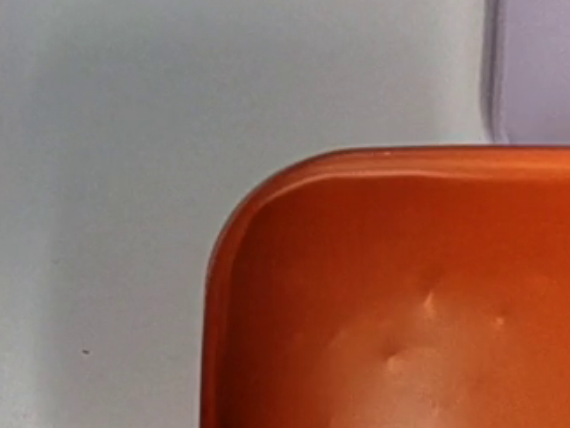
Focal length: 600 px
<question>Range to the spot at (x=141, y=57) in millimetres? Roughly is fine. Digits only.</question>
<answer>235</answer>
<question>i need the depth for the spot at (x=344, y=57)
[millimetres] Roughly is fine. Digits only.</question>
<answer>273</answer>
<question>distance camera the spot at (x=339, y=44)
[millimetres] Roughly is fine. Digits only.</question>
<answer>272</answer>
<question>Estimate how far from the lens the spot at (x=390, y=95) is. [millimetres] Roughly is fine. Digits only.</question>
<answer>283</answer>
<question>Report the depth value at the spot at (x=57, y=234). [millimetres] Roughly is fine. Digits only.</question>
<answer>220</answer>
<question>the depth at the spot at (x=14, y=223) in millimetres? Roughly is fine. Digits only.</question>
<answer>213</answer>
